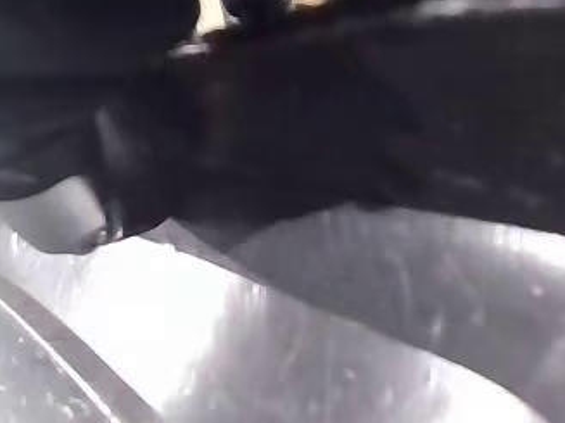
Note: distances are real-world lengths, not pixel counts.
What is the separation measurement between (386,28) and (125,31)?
5.4 cm

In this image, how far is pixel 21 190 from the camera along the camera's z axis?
8.7 centimetres

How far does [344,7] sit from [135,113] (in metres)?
0.051

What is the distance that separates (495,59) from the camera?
102 mm

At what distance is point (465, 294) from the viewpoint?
0.382 feet

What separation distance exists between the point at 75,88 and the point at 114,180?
45mm

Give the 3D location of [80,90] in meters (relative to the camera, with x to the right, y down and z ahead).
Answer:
(-0.027, -0.016, 0.071)

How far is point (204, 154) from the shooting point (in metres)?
0.128

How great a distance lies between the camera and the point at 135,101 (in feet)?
0.405

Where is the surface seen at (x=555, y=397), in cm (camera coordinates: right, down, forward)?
(4.7, 3.2, 9.7)

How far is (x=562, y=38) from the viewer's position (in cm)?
9.6

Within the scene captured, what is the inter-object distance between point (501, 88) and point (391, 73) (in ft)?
0.068

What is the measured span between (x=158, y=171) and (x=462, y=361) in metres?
0.078

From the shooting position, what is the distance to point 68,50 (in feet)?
0.213

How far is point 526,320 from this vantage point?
0.348 feet

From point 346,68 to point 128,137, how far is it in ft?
0.166

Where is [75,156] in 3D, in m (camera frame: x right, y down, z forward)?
(-0.035, -0.009, 0.089)

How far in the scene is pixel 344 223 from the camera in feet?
0.438

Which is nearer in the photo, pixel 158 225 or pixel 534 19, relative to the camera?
pixel 534 19

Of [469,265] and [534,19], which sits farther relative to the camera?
[469,265]
